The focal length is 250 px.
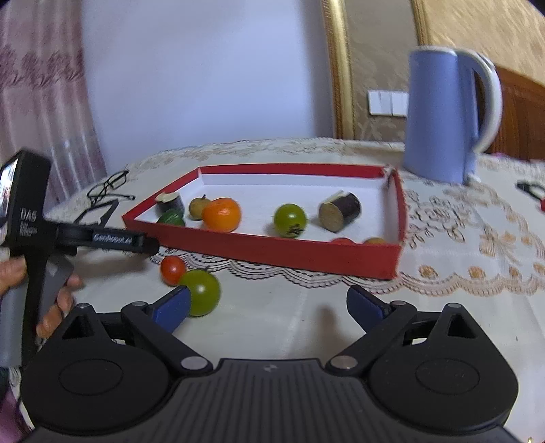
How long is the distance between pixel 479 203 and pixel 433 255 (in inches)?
6.77

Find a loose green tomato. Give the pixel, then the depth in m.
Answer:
(201, 296), 0.171 m

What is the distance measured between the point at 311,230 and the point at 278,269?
67 millimetres

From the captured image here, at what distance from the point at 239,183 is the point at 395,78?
75.4cm

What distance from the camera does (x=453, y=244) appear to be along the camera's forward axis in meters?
0.209

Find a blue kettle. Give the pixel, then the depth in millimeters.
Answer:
(446, 116), 298 millimeters

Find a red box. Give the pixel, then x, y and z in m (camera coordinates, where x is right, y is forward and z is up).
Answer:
[273,252], at (0.004, 0.212, -0.021)

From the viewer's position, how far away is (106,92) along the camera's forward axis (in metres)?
0.983

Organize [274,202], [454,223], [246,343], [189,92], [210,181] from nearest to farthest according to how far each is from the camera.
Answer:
[246,343]
[454,223]
[274,202]
[210,181]
[189,92]

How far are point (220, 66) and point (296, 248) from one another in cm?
98.6

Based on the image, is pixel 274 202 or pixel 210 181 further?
pixel 210 181

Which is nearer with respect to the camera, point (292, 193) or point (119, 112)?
point (292, 193)

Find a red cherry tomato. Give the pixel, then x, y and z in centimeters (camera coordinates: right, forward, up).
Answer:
(173,270), at (-8.2, 20.7, -3.7)

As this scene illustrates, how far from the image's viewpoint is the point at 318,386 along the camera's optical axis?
4.8cm

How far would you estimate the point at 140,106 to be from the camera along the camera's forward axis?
1.006 meters

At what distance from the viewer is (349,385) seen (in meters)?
0.047

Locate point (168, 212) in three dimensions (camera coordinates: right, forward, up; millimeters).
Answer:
(-117, 282, 17)

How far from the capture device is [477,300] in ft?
0.473

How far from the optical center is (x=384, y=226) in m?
0.252

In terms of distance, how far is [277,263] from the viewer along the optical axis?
22.0cm

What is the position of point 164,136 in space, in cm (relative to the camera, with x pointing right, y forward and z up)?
(-48.2, 106.3, 42.2)
